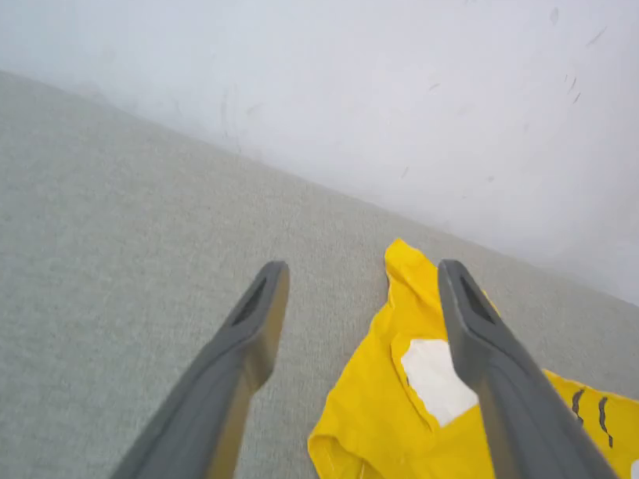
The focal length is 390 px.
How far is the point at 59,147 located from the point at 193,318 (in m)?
0.201

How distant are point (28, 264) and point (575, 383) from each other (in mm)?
423

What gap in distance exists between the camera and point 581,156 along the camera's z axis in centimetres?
51.0

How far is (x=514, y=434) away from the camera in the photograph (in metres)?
0.060

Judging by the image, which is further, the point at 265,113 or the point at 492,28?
the point at 265,113

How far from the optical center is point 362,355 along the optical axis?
26.4cm

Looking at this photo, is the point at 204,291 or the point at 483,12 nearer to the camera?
the point at 204,291

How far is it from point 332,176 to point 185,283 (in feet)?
1.135

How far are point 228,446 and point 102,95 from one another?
58.5 cm

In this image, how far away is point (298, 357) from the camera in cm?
25.9

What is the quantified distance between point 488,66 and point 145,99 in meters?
0.445

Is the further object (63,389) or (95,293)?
(95,293)

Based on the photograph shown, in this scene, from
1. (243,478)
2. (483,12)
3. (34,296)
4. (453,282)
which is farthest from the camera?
(483,12)

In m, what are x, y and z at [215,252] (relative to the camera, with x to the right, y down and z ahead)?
(-0.075, 0.009, 0.302)

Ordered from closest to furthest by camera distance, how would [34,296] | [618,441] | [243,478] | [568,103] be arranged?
1. [243,478]
2. [34,296]
3. [618,441]
4. [568,103]

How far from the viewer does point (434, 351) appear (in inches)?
11.65

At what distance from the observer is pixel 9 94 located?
14.76 inches

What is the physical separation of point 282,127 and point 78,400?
0.406m

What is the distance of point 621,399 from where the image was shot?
330 mm

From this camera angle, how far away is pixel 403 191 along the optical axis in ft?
1.911

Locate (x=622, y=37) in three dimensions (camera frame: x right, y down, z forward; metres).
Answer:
(0.364, -0.245, 0.398)

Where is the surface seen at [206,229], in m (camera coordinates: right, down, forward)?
(-0.087, -0.009, 0.317)

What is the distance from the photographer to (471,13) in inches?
15.99
